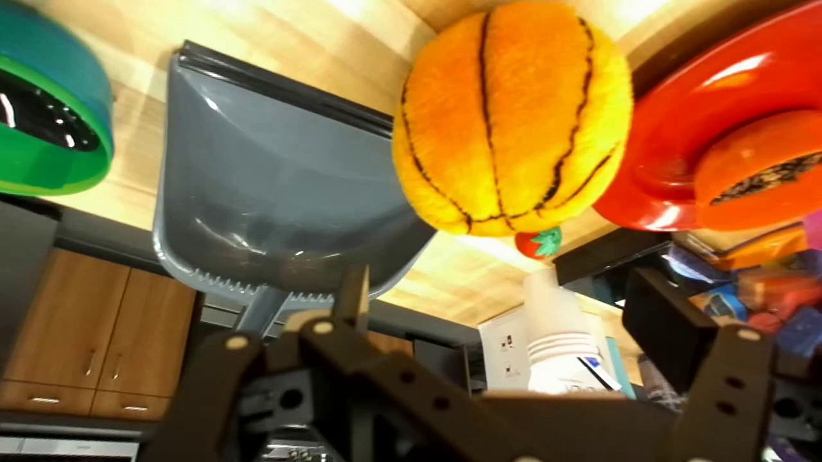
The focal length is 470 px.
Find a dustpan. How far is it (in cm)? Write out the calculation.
Location: (283, 173)
Edge pixels: (163, 154), (423, 250)
Span in the image = √((423 - 163)² + (250 - 154)²) = 277 px
Real span ≈ 21.6 cm
Depth = focal length × real span / span in the image = 470 × 21.6 / 277 = 36.6 cm
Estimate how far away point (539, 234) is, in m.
0.438
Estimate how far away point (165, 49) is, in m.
0.275
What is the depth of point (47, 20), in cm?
25.0
